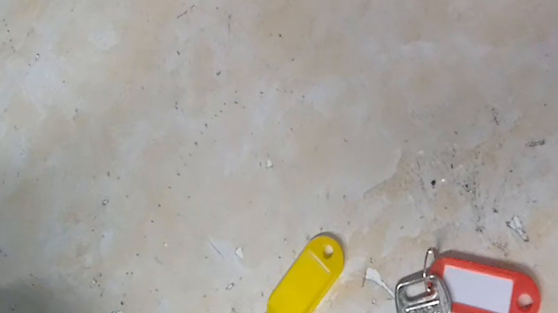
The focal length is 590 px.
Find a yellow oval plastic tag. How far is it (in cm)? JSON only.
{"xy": [318, 266], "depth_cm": 27.2}
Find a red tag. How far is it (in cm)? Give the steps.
Location: (497, 295)
Edge pixels: (445, 281), (539, 304)
Size in the image = sqrt((539 - 445)^2 + (304 - 281)^2) = 97 px
Real size ≈ 3.9 cm
Depth = focal length * real size / size in the image = 590 * 3.9 / 97 = 23.7 cm
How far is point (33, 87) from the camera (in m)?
0.349
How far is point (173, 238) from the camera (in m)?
0.304
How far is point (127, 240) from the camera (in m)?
0.313
